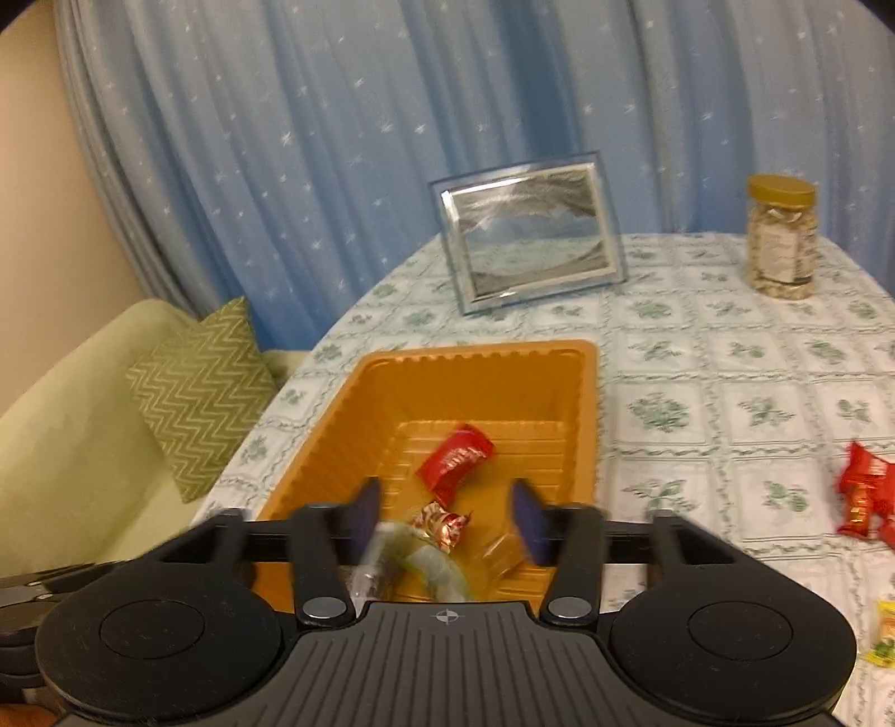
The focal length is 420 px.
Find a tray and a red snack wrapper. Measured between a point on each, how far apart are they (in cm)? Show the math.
Tray: pixel (530, 397), depth ≈ 34.1 cm
Red snack wrapper: pixel (442, 470), depth ≈ 29.6 cm
Gap across the image ≈ 8.8 cm
Depth gap = 34.1 − 29.6 = 4.5 cm
Total distance = √(gap across the image² + depth gap²) = √(8.8² + 4.5²) = 9.9 cm
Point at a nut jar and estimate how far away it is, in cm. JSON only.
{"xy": [781, 233], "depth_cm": 33.8}
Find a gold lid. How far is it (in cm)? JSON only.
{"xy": [775, 190], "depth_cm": 32.1}
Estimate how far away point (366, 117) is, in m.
0.669
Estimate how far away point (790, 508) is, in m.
0.205
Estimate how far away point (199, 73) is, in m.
0.680
